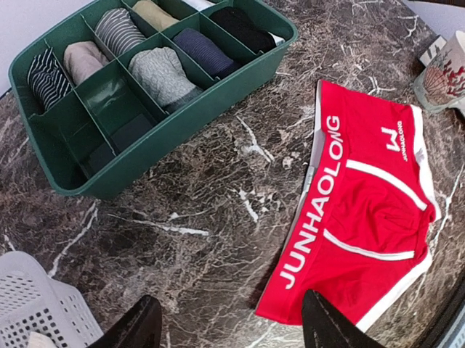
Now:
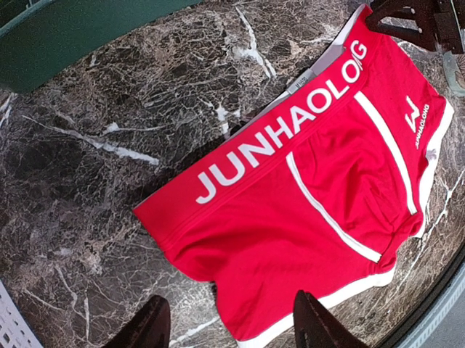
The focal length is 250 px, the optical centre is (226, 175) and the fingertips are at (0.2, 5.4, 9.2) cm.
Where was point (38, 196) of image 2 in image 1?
[128, 266]
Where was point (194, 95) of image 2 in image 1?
[223, 186]
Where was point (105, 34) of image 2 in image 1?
[157, 155]
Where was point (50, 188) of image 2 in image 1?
[136, 260]
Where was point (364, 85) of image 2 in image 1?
[349, 153]
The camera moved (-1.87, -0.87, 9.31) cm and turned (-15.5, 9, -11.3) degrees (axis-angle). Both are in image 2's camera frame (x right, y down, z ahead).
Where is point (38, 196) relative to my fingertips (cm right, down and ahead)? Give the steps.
In image 1: (128, 266)
Lens distortion: too large to triangulate
Depth by eye ≈ 14.7 cm
Right of the camera ≈ -13.8 cm
Down from the camera ≈ 1.6 cm
Offset = (right, down, depth) - fingertips = (-13.8, 1.6, 14.7) - (0.2, 5.4, 9.2) = (-14.0, -3.8, 5.5) cm
Between the fingers? no
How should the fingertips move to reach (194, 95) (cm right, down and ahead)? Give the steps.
In image 1: (223, 186)
Lens distortion: too large to triangulate
Depth by eye ≈ 17.3 cm
Right of the camera ≈ -2.3 cm
Down from the camera ≈ -5.7 cm
Offset = (right, down, depth) - fingertips = (-2.3, -5.7, 17.3) - (0.2, 5.4, 9.2) = (-2.5, -11.1, 8.1) cm
Between the fingers? no
